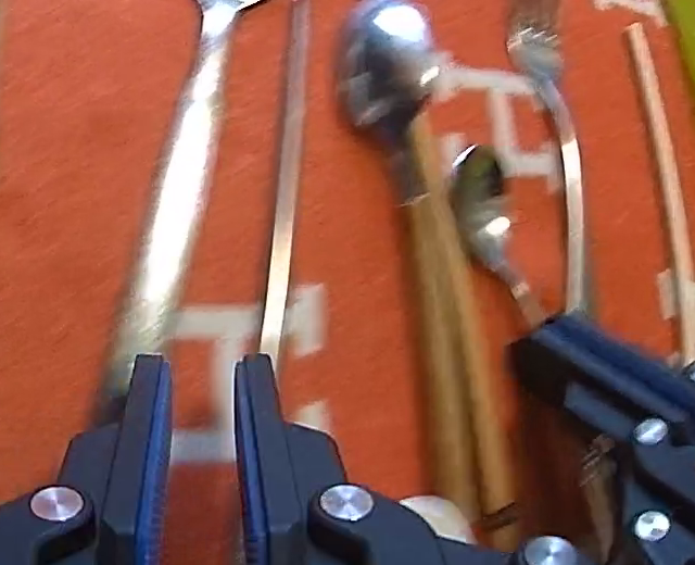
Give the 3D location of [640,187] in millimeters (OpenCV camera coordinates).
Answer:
(108, -30, 225)

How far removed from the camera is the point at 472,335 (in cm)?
17.7

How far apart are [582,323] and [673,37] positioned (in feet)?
0.54

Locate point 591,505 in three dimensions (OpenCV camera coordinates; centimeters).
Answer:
(7.1, 6.4, 17.5)

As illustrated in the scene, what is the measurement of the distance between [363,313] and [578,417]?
0.206 ft

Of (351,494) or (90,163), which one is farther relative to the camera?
(90,163)

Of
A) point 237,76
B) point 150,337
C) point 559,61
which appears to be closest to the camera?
point 150,337

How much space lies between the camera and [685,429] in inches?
5.75

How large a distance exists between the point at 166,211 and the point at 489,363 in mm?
95

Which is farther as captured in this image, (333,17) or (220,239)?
(333,17)

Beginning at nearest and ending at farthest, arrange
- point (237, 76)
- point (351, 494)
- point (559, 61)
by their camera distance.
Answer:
1. point (351, 494)
2. point (237, 76)
3. point (559, 61)

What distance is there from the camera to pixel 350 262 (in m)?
0.17

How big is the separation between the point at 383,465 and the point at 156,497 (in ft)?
0.28

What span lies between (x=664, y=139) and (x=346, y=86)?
0.13 metres

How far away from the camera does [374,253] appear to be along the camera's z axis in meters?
0.17

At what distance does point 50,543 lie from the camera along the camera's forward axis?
7.2cm

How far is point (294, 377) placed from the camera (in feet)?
0.52

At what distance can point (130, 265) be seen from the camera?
149 millimetres

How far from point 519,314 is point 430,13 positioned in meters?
0.10

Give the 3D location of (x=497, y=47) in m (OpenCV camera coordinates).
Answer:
(0.053, -0.076, 0.211)

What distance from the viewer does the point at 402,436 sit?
0.17m

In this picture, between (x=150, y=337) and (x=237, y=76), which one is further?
(x=237, y=76)

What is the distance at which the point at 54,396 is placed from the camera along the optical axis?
136mm
